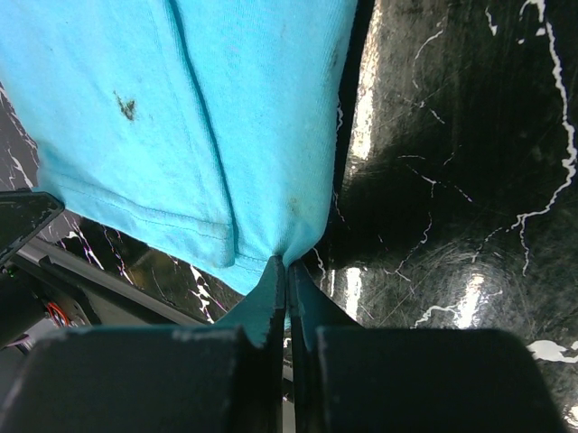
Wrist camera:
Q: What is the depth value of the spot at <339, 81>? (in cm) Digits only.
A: 9.8
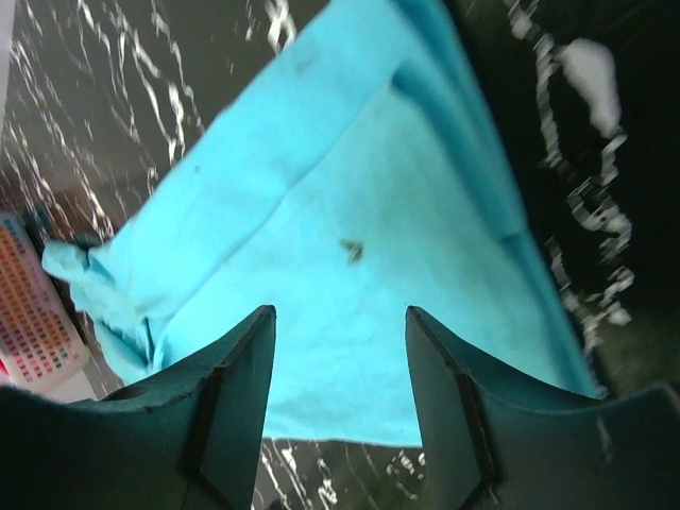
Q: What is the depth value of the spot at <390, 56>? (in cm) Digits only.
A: 14.3
